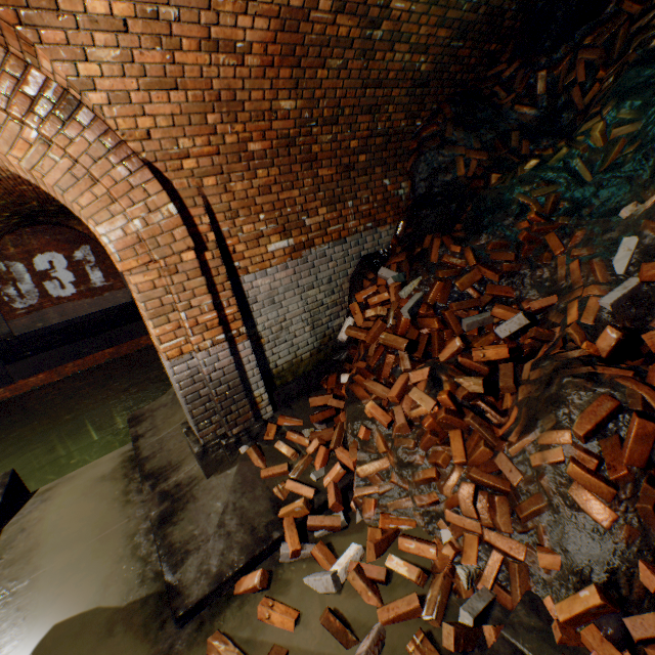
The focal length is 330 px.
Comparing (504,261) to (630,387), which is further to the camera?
(504,261)

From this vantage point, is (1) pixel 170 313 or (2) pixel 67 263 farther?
(2) pixel 67 263

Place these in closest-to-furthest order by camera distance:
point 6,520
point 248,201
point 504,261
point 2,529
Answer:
point 504,261, point 248,201, point 2,529, point 6,520

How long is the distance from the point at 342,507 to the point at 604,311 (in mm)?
2826

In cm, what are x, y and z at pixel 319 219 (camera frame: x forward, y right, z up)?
(442, -10, 146)

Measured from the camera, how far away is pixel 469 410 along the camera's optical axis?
2930mm

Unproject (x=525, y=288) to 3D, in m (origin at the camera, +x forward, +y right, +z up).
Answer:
(3.38, 2.04, 0.41)

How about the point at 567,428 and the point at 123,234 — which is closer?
the point at 567,428

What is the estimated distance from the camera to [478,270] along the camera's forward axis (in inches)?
139

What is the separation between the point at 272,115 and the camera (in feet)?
11.5

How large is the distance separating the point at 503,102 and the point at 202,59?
422cm

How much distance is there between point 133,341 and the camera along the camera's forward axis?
47.4 feet

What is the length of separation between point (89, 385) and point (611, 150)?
17104mm

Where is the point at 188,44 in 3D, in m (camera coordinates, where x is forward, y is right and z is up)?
(2.67, -1.13, 2.31)

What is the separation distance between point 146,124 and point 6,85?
2.98 feet

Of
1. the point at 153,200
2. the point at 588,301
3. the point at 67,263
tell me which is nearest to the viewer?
the point at 588,301

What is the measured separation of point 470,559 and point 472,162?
4904 millimetres

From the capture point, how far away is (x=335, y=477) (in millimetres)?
3441

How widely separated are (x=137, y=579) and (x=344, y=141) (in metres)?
5.31

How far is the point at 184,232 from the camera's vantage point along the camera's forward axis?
3.24 meters

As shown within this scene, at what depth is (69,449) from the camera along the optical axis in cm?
1366

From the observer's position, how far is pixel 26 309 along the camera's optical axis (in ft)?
45.8

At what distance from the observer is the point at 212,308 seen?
3.54 m
